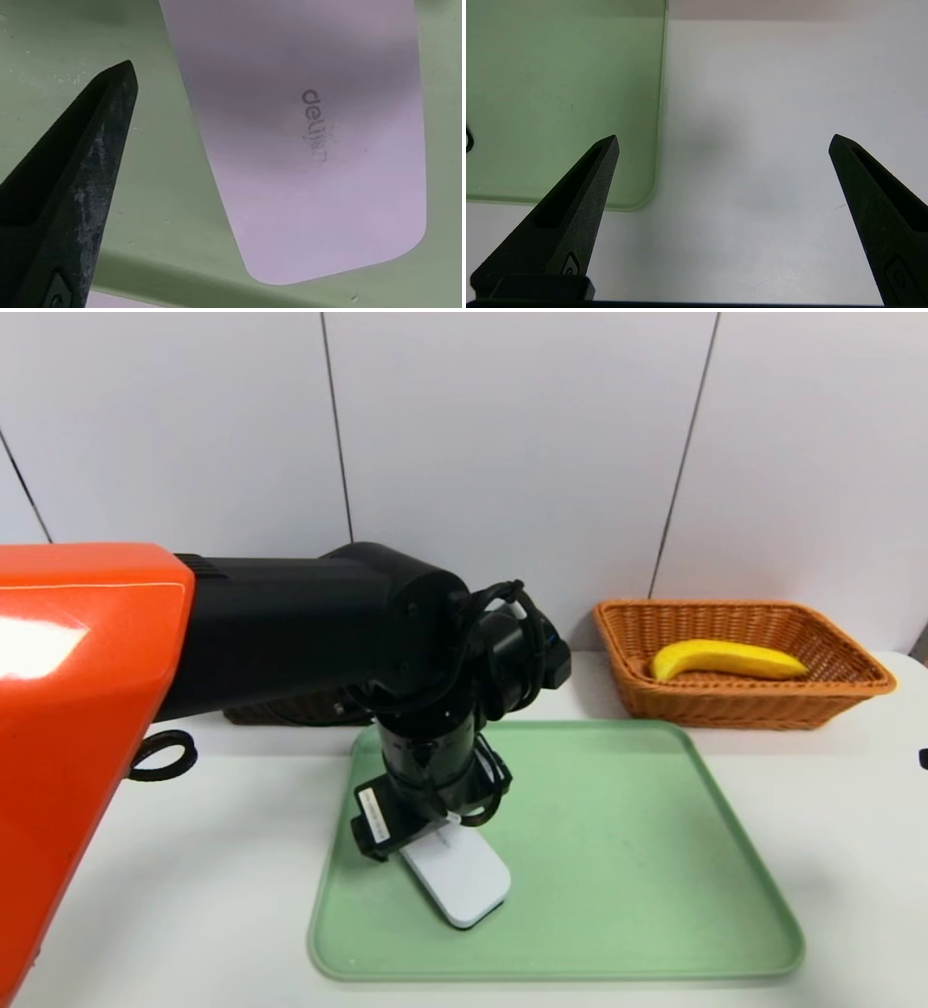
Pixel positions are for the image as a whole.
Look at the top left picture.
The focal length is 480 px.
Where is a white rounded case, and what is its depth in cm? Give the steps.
Location: (283, 49)
Endpoints: (185, 89), (418, 37)
Size in the image = √((418 − 185)² + (89 − 37)²) = 239 px
Physical size ≈ 6.1 cm
Depth = focal length × physical size ÷ size in the image = 480 × 6.1 ÷ 239 = 12.3 cm
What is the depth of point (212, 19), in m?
0.115
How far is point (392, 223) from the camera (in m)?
0.152
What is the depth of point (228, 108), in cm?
12.4
